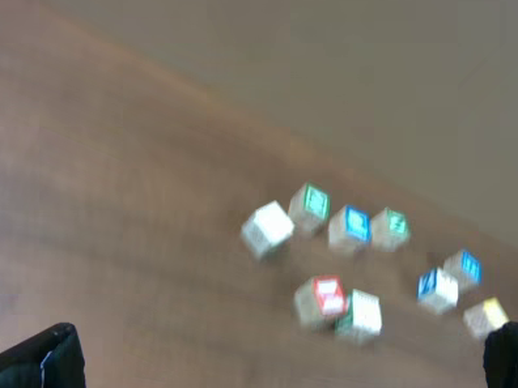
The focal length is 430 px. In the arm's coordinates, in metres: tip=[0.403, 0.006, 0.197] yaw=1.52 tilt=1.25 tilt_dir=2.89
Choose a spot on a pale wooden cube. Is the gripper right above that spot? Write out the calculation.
Pale wooden cube: at (309, 208)
Going straight down, the gripper lands: below the image
Gap right in the image ≈ 0.126 m
Gap up in the image ≈ 0.230 m
Image right, in the arm's axes = (cos(yaw), sin(yaw)) = (cos(1.52), sin(1.52)) = (0.051, 0.999)
Image up, in the arm's axes = (-sin(yaw), cos(yaw)) = (-0.999, 0.051)
Move = gap right × image right + gap up × image up = 0.126 × (0.051, 0.999) + 0.230 × (-0.999, 0.051) = (-0.223, 0.138) m
Target = tip + move = (0.403, 0.006) + (-0.223, 0.138) = (0.180, 0.144) m
Distance to move = √((-0.223)² + 0.138²) = 0.262 m
Lined up (within 0.02 m)? 0.262 ≥ 0.02, so no
